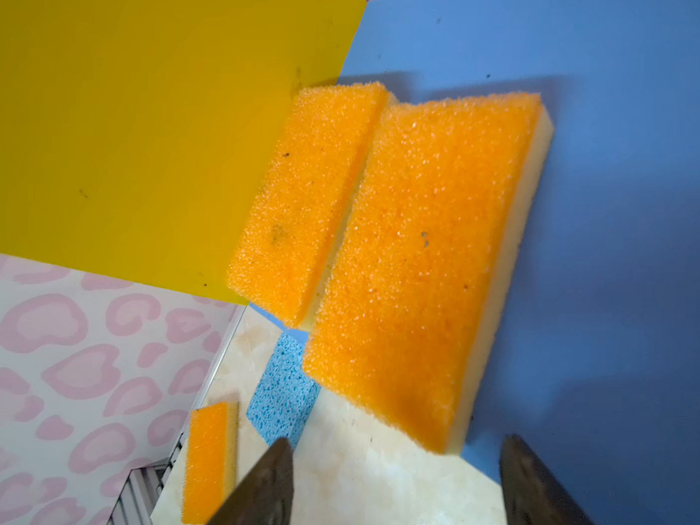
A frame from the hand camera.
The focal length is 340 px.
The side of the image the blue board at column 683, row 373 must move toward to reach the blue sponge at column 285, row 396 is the left.
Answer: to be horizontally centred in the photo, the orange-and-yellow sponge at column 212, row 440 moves right.
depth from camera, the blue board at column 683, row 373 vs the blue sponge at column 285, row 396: closer
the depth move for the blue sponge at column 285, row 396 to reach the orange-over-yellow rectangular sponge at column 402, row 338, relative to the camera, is closer
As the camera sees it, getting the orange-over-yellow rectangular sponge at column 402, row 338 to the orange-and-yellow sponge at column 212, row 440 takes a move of 217 mm to the left, 169 mm down and 276 mm forward.
